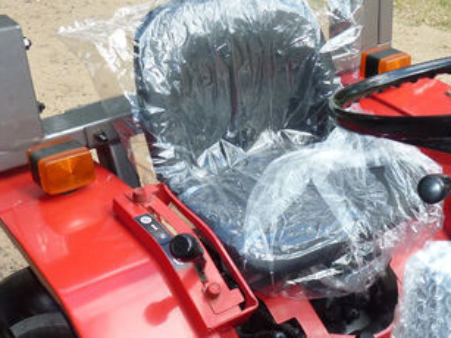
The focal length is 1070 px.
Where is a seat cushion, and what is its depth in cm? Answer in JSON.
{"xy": [316, 212], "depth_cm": 198.6}
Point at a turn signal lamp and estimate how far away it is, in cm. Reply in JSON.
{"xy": [60, 166], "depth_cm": 183.8}
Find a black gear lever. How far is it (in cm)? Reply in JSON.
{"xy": [442, 193], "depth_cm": 152.5}
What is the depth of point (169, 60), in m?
2.036
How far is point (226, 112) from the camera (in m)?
2.197
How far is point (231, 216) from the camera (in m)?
1.996
